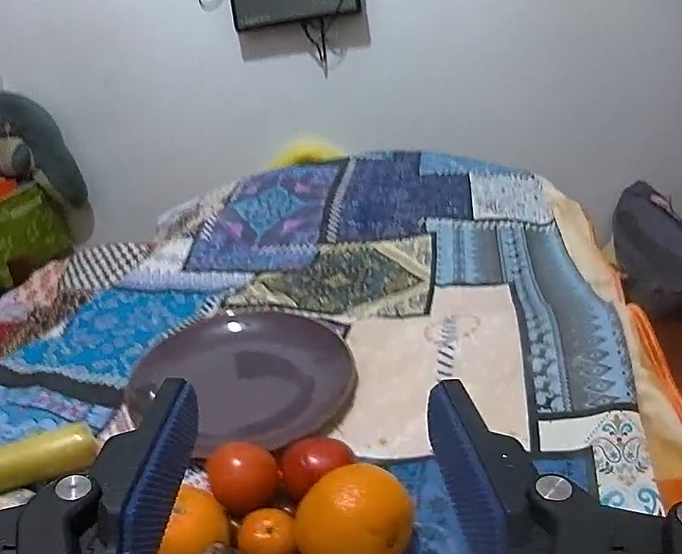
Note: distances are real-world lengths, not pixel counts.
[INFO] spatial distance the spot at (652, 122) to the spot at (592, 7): 0.44 m
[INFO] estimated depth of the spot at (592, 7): 1.29 m
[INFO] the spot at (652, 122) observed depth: 1.42 m
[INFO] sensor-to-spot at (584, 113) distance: 1.45 m
